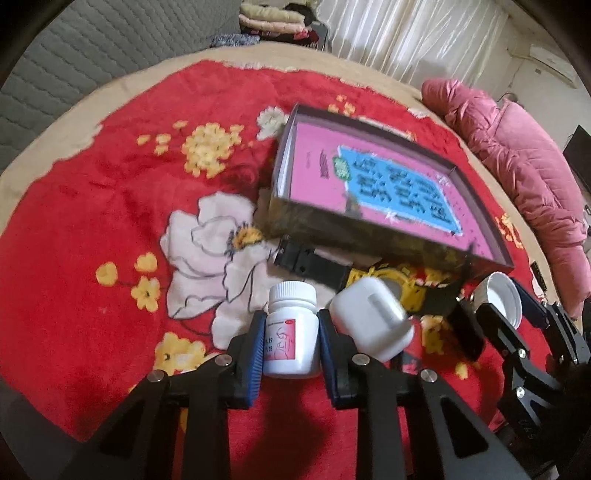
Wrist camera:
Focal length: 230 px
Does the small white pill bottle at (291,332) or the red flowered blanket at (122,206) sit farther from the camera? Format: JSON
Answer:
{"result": "red flowered blanket"}
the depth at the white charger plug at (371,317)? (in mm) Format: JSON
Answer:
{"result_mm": 136}
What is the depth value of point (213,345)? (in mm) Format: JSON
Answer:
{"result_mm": 118}
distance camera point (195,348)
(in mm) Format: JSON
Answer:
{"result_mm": 114}
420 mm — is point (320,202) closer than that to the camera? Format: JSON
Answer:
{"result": true}
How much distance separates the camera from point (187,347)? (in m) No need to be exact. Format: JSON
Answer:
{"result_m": 0.11}
